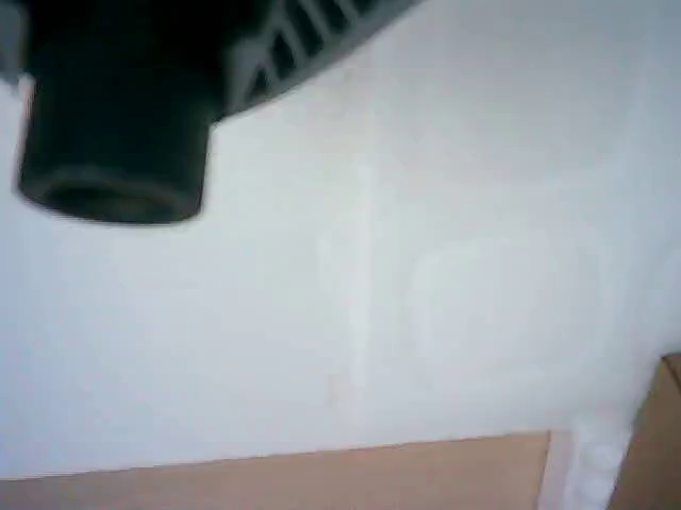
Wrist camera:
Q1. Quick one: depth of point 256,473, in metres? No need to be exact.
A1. About 0.22 metres.

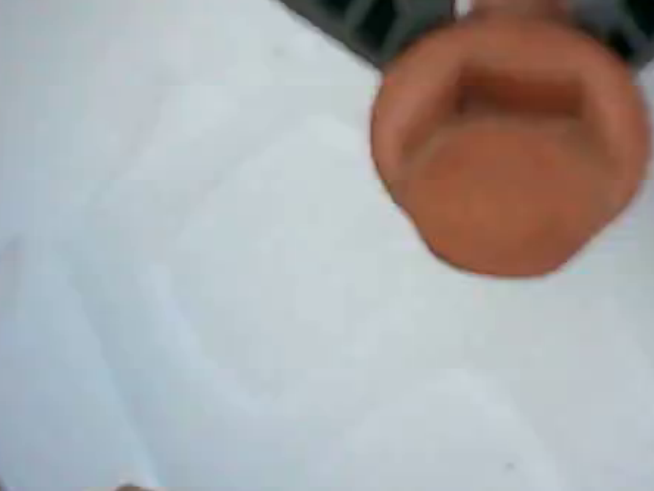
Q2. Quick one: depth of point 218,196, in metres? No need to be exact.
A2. About 0.24 metres.

